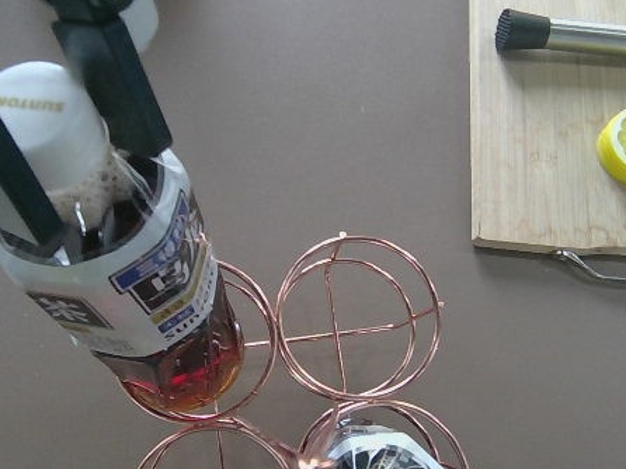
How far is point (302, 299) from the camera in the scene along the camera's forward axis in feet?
1.58

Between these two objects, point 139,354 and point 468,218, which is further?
point 468,218

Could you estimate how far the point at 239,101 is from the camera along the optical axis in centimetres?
53.8

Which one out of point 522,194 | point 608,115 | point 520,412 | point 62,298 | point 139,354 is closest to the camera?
point 62,298

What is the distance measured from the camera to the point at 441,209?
1.704ft

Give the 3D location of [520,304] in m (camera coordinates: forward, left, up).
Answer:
(0.497, -0.154, -0.052)

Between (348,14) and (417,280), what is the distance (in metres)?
0.24

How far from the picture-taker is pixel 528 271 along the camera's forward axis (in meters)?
0.51

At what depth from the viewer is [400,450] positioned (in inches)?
12.02

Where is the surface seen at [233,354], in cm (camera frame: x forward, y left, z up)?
(28.8, 3.5, -5.4)

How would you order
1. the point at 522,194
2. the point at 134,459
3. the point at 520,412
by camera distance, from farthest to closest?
the point at 522,194, the point at 520,412, the point at 134,459

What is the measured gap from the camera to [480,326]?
488 millimetres

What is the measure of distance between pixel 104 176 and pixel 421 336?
0.35 meters

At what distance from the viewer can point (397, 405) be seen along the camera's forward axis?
45.7 centimetres

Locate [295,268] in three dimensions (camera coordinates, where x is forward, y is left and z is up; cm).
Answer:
(48.4, 1.3, -2.6)

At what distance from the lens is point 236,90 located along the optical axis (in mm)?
541

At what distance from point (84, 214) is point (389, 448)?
0.647ft

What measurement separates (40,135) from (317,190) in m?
0.37

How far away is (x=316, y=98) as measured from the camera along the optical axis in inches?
21.45

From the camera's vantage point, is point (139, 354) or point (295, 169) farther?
point (295, 169)

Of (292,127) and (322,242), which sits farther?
(292,127)

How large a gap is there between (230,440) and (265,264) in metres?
0.13

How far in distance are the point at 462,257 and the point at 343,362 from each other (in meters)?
0.12
